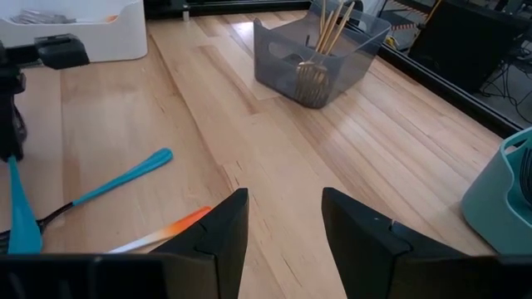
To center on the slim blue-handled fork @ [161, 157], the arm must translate left.
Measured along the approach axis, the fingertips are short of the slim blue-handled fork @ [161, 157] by 0.158 metres.
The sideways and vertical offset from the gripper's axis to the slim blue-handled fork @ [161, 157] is 0.115 metres left and 0.047 metres down.
